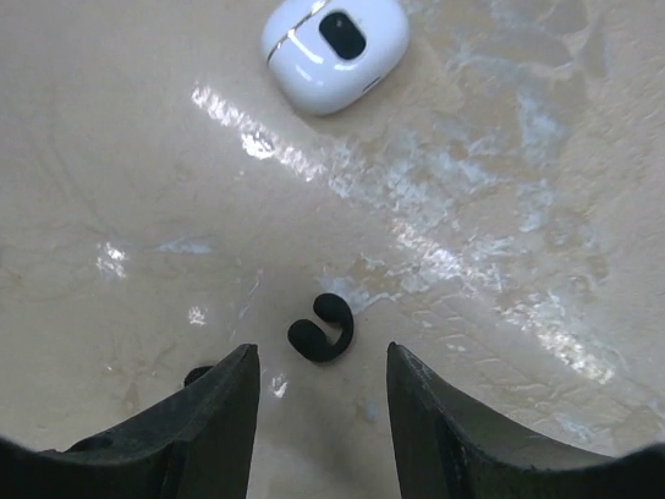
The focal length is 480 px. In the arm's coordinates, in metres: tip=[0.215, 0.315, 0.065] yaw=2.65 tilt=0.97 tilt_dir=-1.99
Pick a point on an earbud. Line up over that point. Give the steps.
Earbud: at (307, 338)
Going straight down, the gripper lands at: (334, 351)
Gap right in the picture ≈ -0.010 m
Gap up in the picture ≈ 0.006 m
Picture right, in the arm's axes = (cos(yaw), sin(yaw)) = (cos(2.65), sin(2.65)) = (-0.882, 0.472)
Picture up, in the arm's axes = (-sin(yaw), cos(yaw)) = (-0.472, -0.882)
Move = gap right * picture right + gap up * picture up = -0.010 * (-0.882, 0.472) + 0.006 * (-0.472, -0.882) = (0.006, -0.010) m
Goal = tip + move = (0.215, 0.315) + (0.006, -0.010) = (0.221, 0.305) m
Length of the move = sqrt(0.006^2 + (-0.010)^2) = 0.012 m
Lined up to begin with (within 0.02 m)? 0.012 < 0.02, so yes
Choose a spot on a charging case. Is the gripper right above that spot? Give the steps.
Charging case: at (331, 48)
Going straight down, the gripper lands at: (334, 351)
Gap right in the picture ≈ 0.001 m
Gap up in the picture ≈ 0.110 m
Picture right, in the arm's axes = (cos(yaw), sin(yaw)) = (cos(2.65), sin(2.65)) = (-0.882, 0.472)
Picture up, in the arm's axes = (-sin(yaw), cos(yaw)) = (-0.472, -0.882)
Move = gap right * picture right + gap up * picture up = 0.001 * (-0.882, 0.472) + 0.110 * (-0.472, -0.882) = (-0.053, -0.097) m
Goal = tip + move = (0.215, 0.315) + (-0.053, -0.097) = (0.162, 0.218) m
Length of the move = sqrt((-0.053)^2 + (-0.097)^2) = 0.111 m
Lined up (within 0.02 m)? 0.111 >= 0.02, so no
